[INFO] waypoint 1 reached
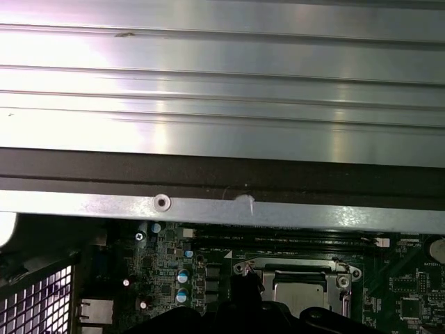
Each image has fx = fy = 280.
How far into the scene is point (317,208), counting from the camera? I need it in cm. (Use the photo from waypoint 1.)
7.6 centimeters.
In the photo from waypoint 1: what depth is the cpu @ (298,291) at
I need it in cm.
21.2 centimeters.
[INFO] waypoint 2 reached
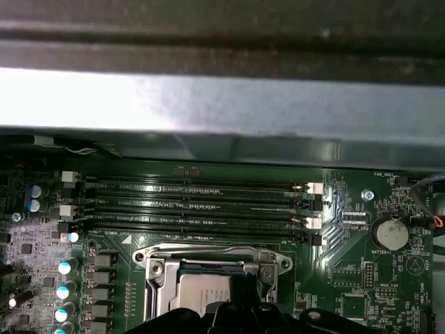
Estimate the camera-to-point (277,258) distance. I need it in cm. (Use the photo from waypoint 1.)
22.1 centimeters.
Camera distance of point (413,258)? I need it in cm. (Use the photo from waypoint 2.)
17.7 centimeters.
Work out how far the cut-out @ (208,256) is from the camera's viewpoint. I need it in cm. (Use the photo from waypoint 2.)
17.5 centimeters.
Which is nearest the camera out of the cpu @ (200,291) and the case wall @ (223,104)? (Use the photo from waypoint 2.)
The case wall.
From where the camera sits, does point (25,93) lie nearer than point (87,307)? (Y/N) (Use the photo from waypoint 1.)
N.
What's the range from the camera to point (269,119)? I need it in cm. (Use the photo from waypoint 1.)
24.1 centimeters.
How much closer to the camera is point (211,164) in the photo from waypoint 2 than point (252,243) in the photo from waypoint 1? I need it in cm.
4.2 centimeters.
